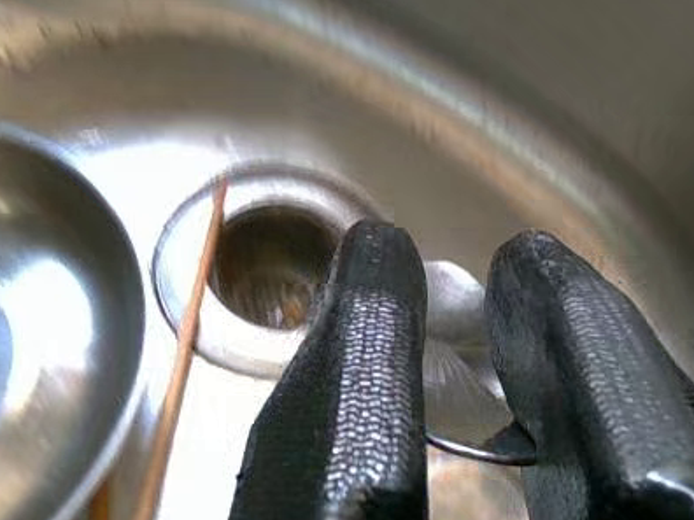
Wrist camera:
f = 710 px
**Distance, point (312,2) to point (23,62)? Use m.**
Approximately 0.141 m.

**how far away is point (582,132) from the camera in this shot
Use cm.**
32.8 cm or so.

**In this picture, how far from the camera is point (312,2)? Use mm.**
Approximately 359 mm.

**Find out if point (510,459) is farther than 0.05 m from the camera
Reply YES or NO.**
YES.

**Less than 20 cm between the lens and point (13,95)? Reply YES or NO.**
NO.

